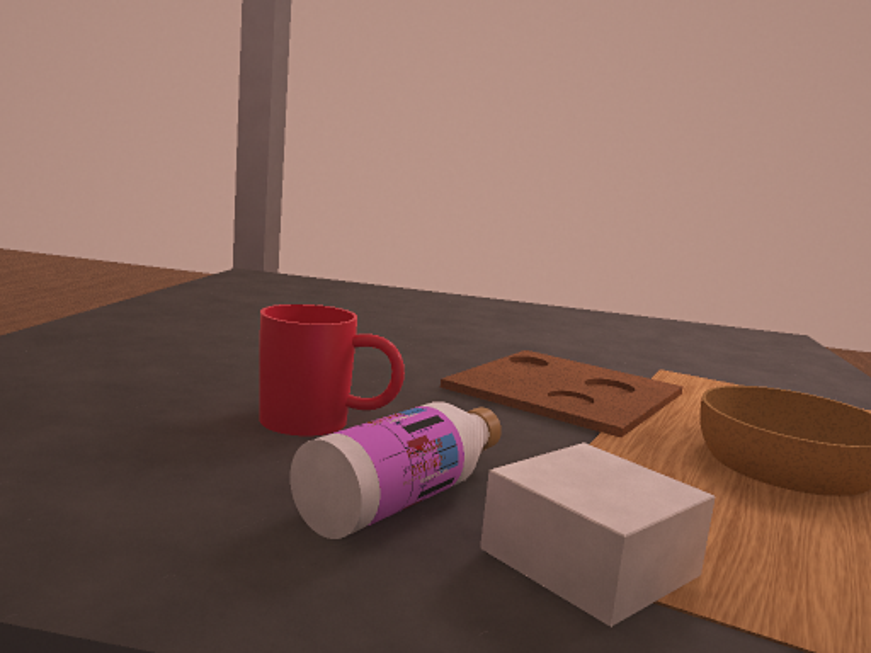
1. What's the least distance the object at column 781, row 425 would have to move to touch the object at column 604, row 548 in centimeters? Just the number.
15.8
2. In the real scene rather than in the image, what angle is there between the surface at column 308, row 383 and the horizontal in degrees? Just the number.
88
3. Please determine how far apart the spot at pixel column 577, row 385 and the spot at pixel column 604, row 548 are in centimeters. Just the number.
39.7
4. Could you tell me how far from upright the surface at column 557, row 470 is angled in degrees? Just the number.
90
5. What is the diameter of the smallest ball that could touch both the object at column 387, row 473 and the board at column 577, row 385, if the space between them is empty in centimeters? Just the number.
13.5
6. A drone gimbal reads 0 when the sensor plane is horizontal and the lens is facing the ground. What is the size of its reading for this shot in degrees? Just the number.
78
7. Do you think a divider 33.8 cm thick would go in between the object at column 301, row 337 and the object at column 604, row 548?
no
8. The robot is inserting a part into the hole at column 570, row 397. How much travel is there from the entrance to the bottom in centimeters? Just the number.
0.5
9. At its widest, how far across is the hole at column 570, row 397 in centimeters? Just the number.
4.4
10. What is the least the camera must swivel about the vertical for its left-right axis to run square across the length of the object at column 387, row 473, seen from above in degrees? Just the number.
37
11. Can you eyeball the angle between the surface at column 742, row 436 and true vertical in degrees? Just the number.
3
